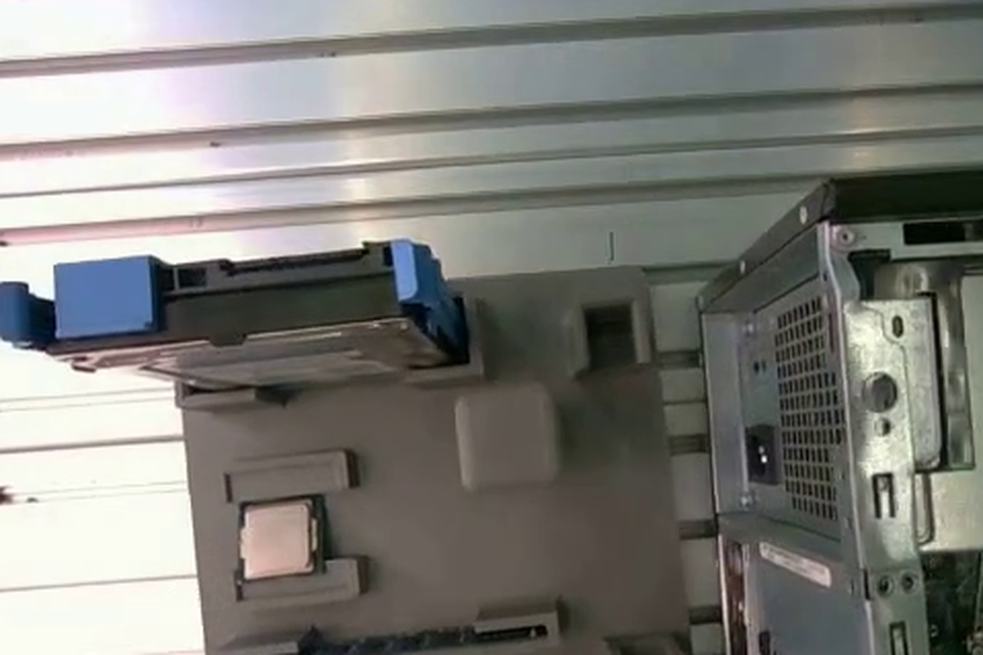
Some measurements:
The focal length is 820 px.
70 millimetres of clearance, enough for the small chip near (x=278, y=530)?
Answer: Yes.
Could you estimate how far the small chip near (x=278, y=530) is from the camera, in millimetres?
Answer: Close to 356 millimetres.
